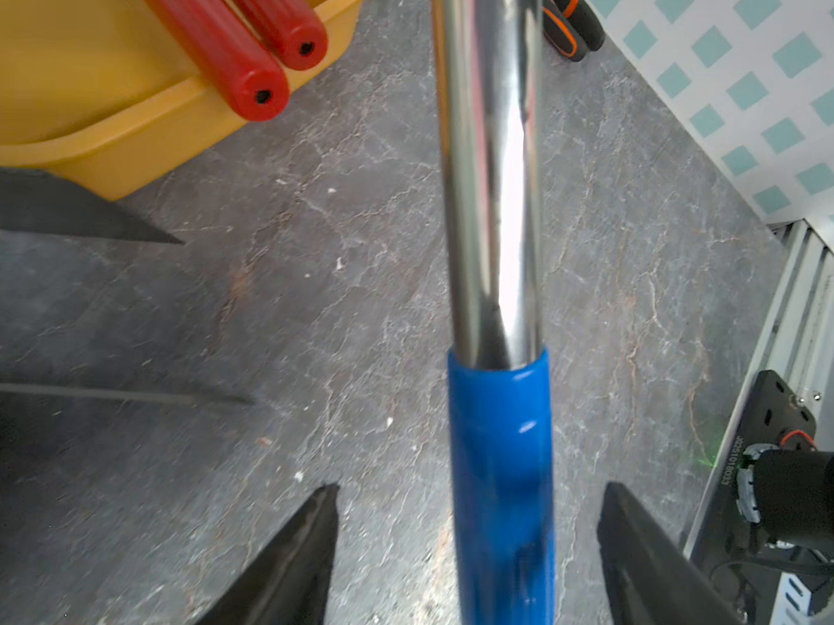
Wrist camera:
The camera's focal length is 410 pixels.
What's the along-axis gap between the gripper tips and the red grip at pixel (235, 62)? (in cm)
11.4 centimeters.
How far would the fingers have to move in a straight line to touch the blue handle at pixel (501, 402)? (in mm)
31 millimeters.
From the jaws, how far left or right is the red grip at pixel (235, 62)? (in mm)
Left by 89 millimeters.
